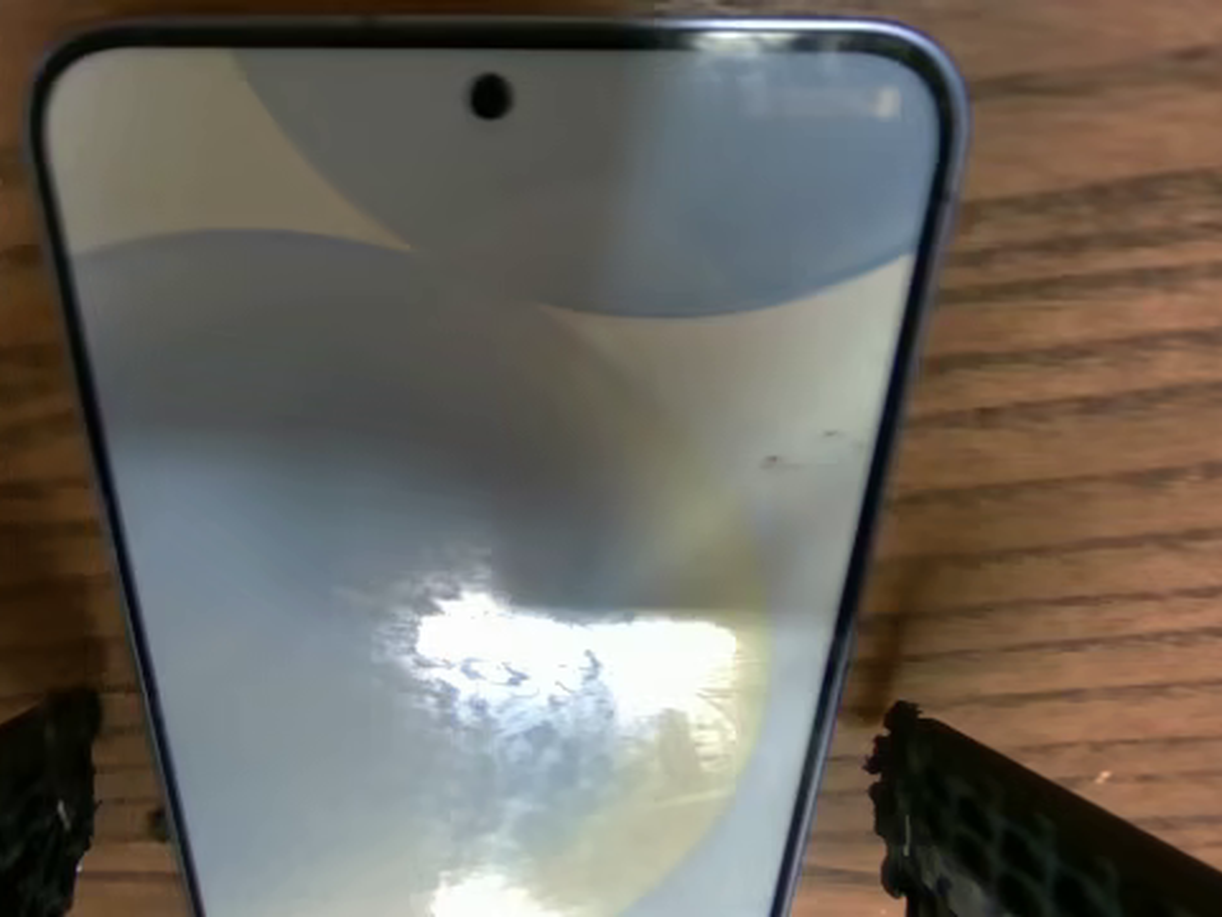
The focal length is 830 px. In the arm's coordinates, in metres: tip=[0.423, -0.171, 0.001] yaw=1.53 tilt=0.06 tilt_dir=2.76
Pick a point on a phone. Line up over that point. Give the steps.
Phone: at (495, 268)
Where the gripper would land: (485, 752)
Error right in the picture ≈ 0.001 m
Error up in the picture ≈ 0.055 m
Picture right, in the arm's axes = (cos(yaw), sin(yaw)) = (cos(1.53), sin(1.53)) = (0.041, 0.999)
Picture up, in the arm's axes = (-sin(yaw), cos(yaw)) = (-0.999, 0.041)
Move = error right × picture right + error up × picture up = 0.001 × (0.041, 0.999) + 0.055 × (-0.999, 0.041) = (-0.055, 0.003) m
New position = tip + move = (0.423, -0.171) + (-0.055, 0.003) = (0.368, -0.168) m
Distance to move = √((-0.055)² + 0.003²) = 0.055 m
Lined up before moving (within 0.02 m)? 0.055 ≥ 0.02, so no
